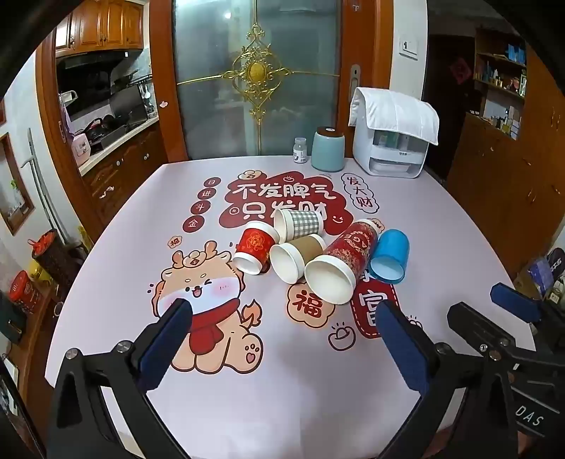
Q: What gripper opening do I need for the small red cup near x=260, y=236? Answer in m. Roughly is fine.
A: 0.06
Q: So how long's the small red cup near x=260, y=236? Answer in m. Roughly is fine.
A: 0.10
